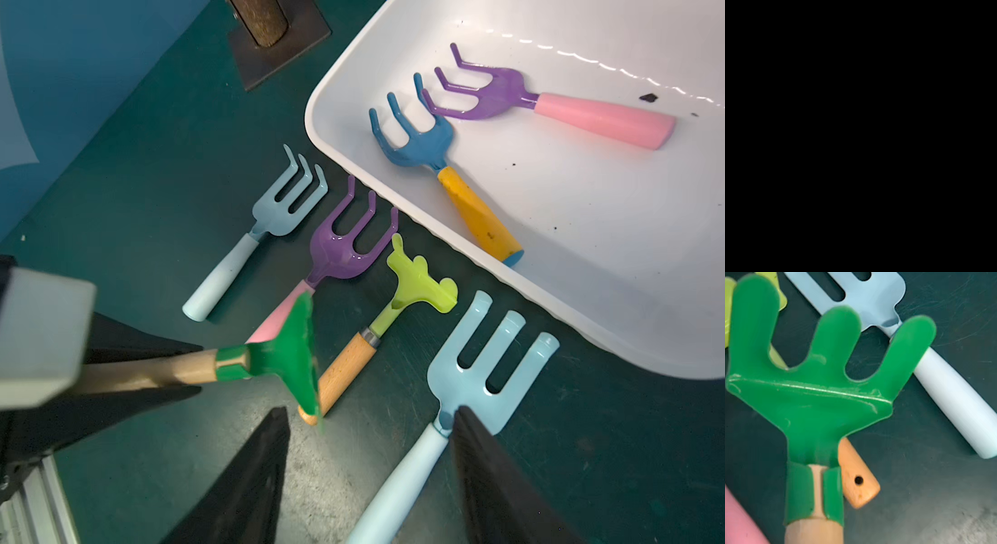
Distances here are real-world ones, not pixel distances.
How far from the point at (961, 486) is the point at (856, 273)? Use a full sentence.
Between the point at (856, 273) and the point at (961, 486), the distance is 16.7 cm.
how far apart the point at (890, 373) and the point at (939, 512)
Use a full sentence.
The estimated distance from the point at (939, 512) to the point at (890, 373) is 14.4 cm.
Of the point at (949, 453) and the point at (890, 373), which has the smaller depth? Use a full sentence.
Looking at the point at (949, 453) and the point at (890, 373), what sits nearer the lens is the point at (890, 373).
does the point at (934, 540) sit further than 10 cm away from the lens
Yes.
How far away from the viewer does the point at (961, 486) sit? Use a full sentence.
Relative to the camera, the point at (961, 486) sits at a depth of 22.5 cm.
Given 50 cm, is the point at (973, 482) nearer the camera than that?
Yes.
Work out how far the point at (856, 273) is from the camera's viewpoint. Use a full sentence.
The image puts the point at (856, 273) at a depth of 23.5 cm.
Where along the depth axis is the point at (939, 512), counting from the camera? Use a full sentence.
Measured from the camera, the point at (939, 512) is 21.9 cm away.
